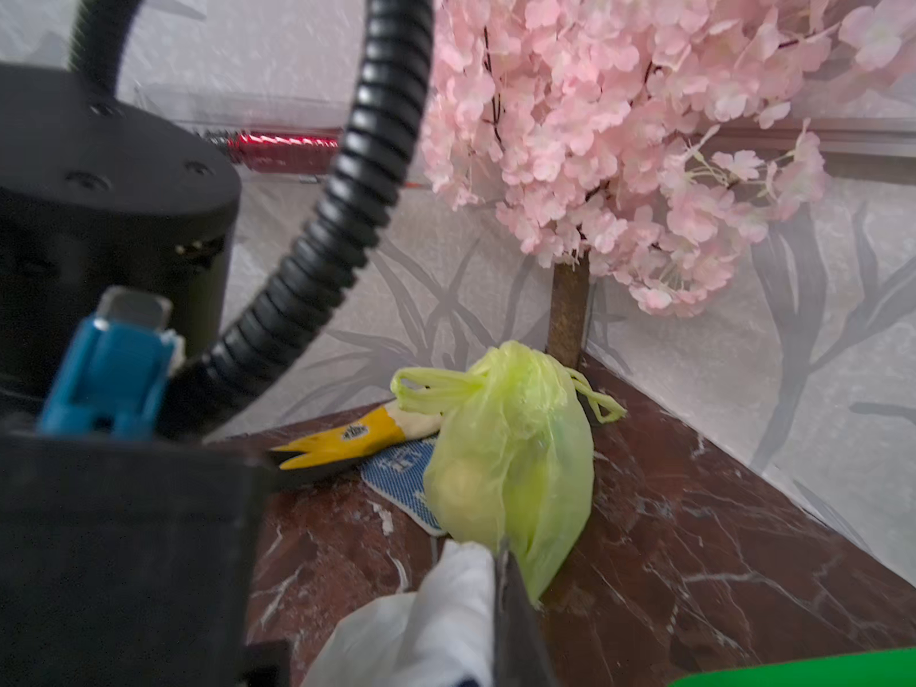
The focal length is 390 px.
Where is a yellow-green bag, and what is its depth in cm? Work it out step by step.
Position in the image: (509, 473)
Endpoints: (407, 368), (589, 513)
Apparent size = √((589 - 407)² + (513 - 368)²) = 233 px
True size ≈ 21.0 cm
Distance = focal length · true size / apparent size = 390 · 21.0 / 233 = 35.2 cm
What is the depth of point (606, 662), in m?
0.33
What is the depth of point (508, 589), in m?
0.08
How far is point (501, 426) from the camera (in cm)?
36.5
